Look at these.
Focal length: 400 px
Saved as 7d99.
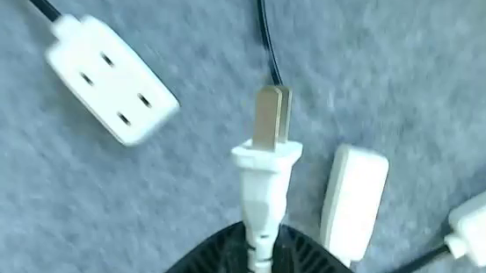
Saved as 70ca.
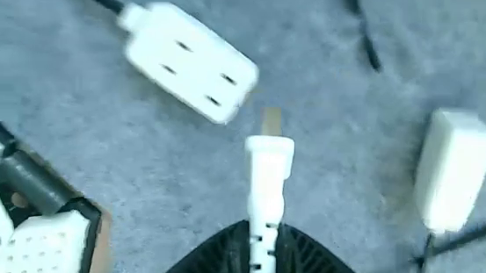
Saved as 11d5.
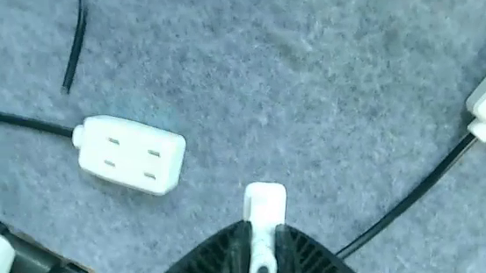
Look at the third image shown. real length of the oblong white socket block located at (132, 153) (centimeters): 6
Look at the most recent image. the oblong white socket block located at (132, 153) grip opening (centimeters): 3
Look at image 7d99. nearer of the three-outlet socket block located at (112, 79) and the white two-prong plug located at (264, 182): white two-prong plug
